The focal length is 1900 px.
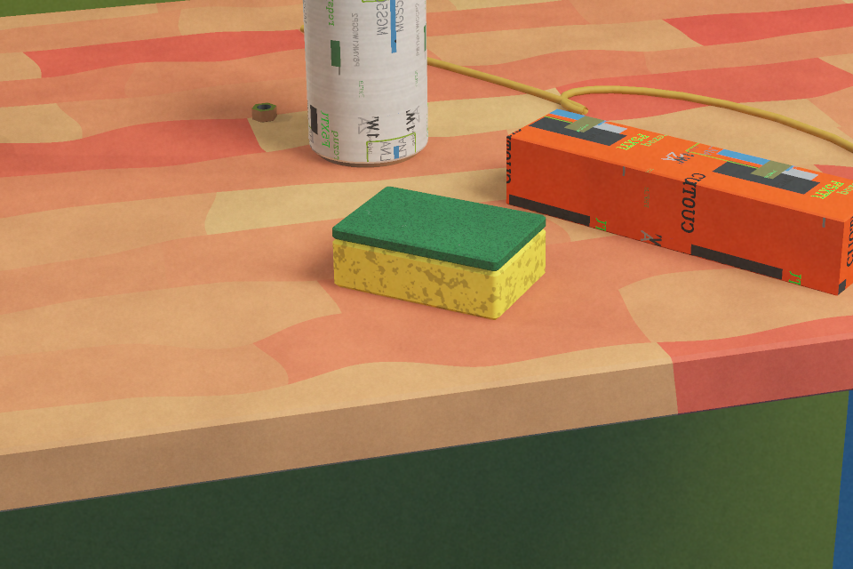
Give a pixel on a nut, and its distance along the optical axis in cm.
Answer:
(264, 112), 109.5 cm

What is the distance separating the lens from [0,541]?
1653mm

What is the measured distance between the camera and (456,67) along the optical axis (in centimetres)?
116.5

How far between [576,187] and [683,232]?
6.3cm

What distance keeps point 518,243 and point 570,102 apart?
0.254m

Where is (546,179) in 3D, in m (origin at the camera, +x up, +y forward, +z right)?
(0.053, 0.964, 0.061)

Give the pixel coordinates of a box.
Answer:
(686, 197)

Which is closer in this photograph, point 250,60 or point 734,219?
point 734,219

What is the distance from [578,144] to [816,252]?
0.456ft

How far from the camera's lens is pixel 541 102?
1120mm

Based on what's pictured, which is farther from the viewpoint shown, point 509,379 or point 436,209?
point 436,209

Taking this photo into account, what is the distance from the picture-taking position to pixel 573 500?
5.854ft

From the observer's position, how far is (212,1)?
4.283 ft

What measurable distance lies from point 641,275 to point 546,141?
0.095 metres

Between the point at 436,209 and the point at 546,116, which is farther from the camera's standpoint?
the point at 546,116

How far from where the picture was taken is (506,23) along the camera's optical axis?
4.109 feet

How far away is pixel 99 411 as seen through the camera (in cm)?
79.9

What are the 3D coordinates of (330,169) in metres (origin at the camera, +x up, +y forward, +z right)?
(0.062, 1.033, -0.052)

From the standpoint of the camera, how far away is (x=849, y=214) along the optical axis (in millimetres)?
874
